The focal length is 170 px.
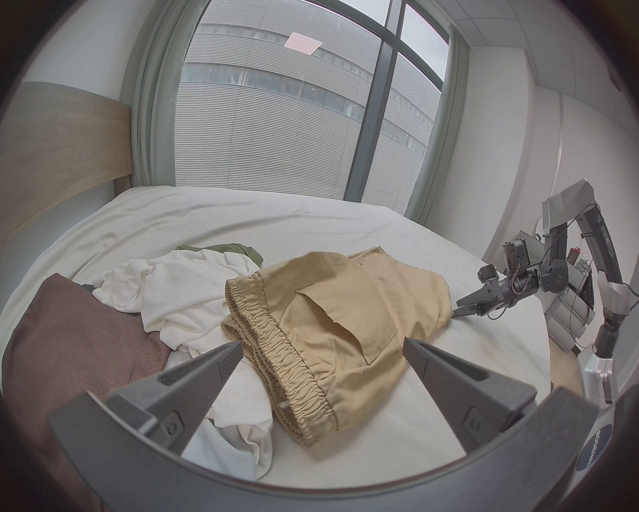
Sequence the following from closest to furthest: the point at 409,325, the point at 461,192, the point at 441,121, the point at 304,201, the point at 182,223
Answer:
the point at 409,325, the point at 182,223, the point at 304,201, the point at 441,121, the point at 461,192

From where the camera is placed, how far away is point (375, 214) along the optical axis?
41.33 inches

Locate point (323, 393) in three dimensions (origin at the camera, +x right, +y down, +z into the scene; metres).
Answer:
(0.003, 0.109, 0.115)

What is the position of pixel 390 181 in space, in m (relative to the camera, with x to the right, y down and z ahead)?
(0.656, -0.699, 1.454)

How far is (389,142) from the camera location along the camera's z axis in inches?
48.98

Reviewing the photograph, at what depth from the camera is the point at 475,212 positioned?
132.8 centimetres

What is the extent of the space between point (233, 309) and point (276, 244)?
28.8 centimetres

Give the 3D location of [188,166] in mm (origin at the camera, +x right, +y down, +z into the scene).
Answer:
(-788, -540, 805)

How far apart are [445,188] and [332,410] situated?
2.17 meters

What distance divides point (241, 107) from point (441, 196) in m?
2.02

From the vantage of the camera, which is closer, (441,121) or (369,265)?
(369,265)

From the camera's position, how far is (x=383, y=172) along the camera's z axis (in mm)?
1373

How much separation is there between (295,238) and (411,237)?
61.6 centimetres

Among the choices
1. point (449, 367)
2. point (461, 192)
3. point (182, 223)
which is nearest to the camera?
point (449, 367)

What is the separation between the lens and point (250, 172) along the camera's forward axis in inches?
39.79

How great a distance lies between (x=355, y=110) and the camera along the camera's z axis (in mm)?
1099

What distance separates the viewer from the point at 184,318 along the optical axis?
0.14 metres

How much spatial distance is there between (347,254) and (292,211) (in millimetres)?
358

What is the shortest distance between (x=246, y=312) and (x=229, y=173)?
44.05 inches

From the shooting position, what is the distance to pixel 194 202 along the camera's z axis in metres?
0.56

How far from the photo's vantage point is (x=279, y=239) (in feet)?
1.46

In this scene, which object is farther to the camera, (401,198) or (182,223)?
(401,198)
